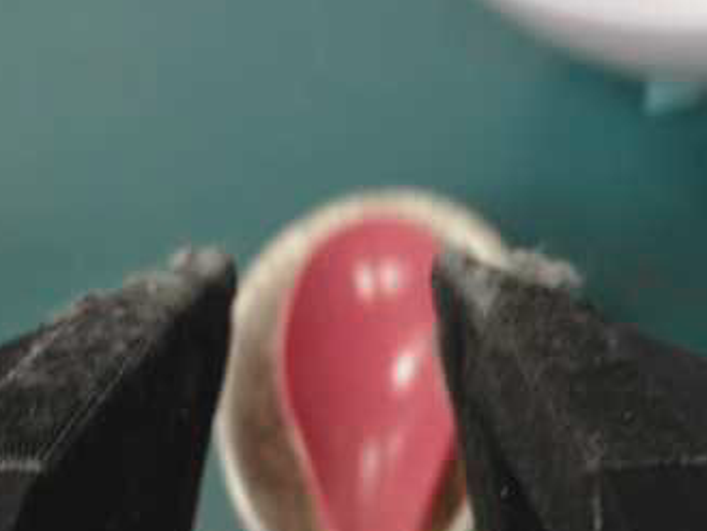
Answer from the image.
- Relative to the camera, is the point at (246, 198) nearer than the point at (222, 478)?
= no
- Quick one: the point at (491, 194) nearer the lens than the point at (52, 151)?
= yes
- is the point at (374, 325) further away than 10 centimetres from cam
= yes
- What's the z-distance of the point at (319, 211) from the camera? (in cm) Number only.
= 32.5
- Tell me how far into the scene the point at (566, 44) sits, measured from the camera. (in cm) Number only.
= 26.9
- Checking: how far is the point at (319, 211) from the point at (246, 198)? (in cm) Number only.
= 2.0
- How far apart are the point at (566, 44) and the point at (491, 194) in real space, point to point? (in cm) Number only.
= 5.3
